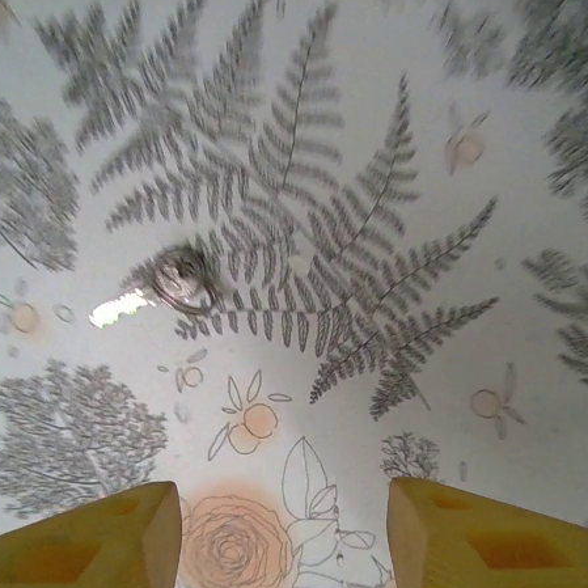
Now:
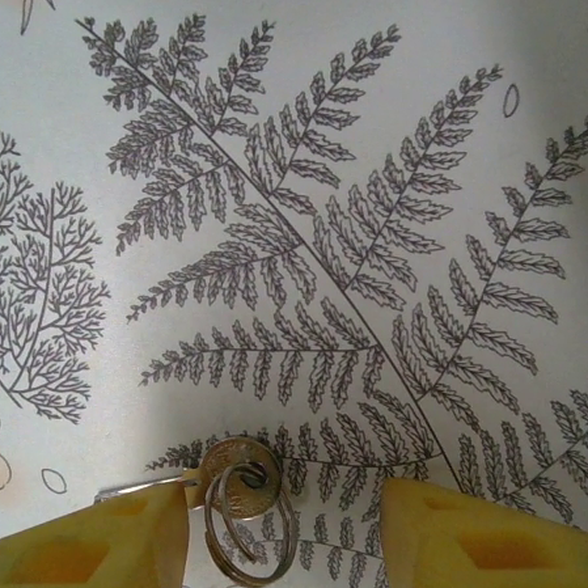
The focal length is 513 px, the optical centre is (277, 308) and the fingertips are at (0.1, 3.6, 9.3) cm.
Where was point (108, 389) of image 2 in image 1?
[89, 242]
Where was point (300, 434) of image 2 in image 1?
[209, 237]
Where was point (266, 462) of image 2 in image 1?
[193, 261]
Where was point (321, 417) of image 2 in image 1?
[220, 223]
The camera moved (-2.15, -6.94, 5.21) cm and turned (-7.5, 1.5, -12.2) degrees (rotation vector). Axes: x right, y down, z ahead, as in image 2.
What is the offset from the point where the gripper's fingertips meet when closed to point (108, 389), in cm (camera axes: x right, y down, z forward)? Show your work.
Same point in image 1: (89, 242)
Lens distortion: small
With the camera's turn undone = (89, 242) rotated by (7.5, -1.5, 12.2) degrees = (94, 130)
Disparity in y = 130 - 389 = -259 px
Pixels from centre = 130 - 308 = -178 px
Depth = (focal length × move down - pixels from centre × move ahead) / disparity = (513 × (-6.94) - (-178) × 5.21) / (-259) = (-3560.22 - (-927.38)) / (-259) = -2632.84 / (-259) = 10.2 cm
Right of the camera = (x - centre x) × depth / focal length = (108 - 277) × 10.2 / 513 = -3.4 cm
Down from the camera = (y - centre y) × depth / focal length = (389 - 308) × 10.2 / 513 = 1.6 cm
Offset = (right, down, depth) - fingertips = (-3.4, 1.6, 10.2) - (0.1, 3.6, 9.3) = (-3.5, -2.0, 0.9) cm
Would closing now pinch that exact spot? no
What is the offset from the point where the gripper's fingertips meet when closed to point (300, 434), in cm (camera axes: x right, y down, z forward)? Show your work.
Same point in image 1: (209, 237)
Lens distortion: small
With the camera's turn undone = (209, 237) rotated by (7.5, -1.5, 12.2) degrees = (218, 152)
Disparity in y = 152 - 434 = -282 px
Pixels from centre = 152 - 308 = -156 px
Depth = (focal length × move down - pixels from centre × move ahead) / disparity = (513 × (-6.94) - (-156) × 5.21) / (-282) = (-3560.22 - (-812.76)) / (-282) = -2747.46 / (-282) = 9.7 cm
Right of the camera = (x - centre x) × depth / focal length = (300 - 277) × 9.7 / 513 = 0.4 cm
Down from the camera = (y - centre y) × depth / focal length = (434 - 308) × 9.7 / 513 = 2.4 cm
Offset = (right, down, depth) - fingertips = (0.4, 2.4, 9.7) - (0.1, 3.6, 9.3) = (0.3, -1.2, 0.4) cm
Would closing now pinch that exact spot? maybe
